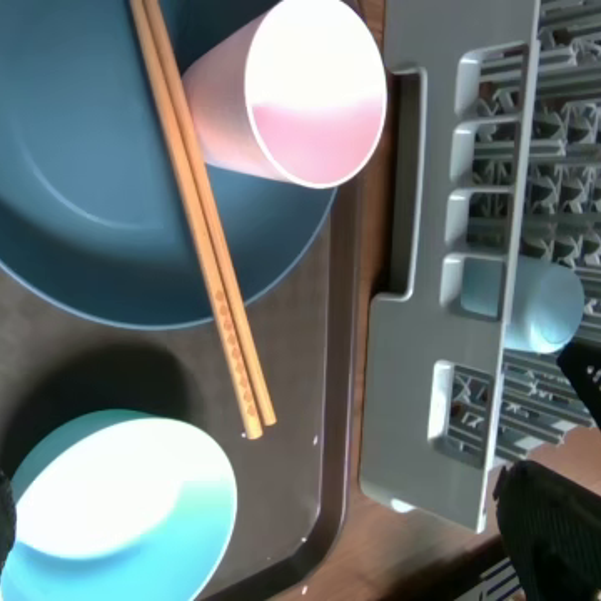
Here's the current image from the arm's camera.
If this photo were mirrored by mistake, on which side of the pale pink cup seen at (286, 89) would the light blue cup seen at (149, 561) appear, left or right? Right
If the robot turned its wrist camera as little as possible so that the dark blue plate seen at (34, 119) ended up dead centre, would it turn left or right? Left
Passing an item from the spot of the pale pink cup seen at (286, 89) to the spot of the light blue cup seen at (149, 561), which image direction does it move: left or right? Left
